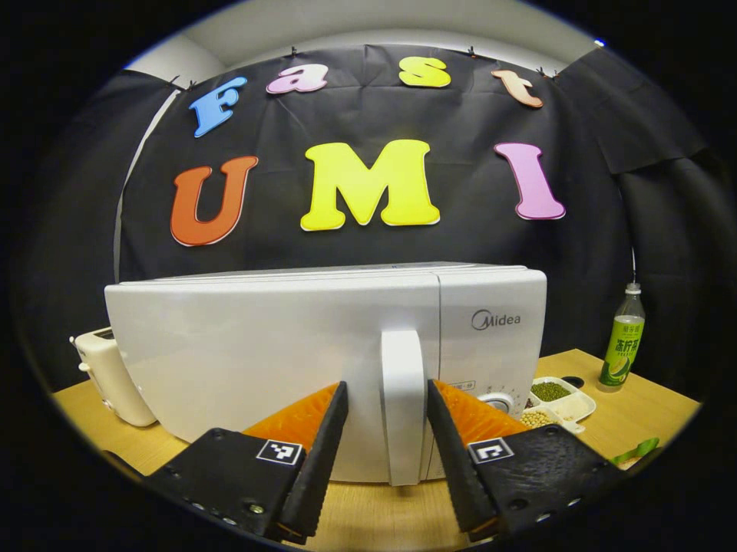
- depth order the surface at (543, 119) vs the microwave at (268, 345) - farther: The surface at (543, 119).
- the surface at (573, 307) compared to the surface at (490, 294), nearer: The surface at (490, 294).
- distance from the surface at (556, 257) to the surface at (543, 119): 54.4 centimeters.
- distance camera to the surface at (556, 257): 51.2 centimeters.
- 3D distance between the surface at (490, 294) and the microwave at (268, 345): 13.4 centimeters.
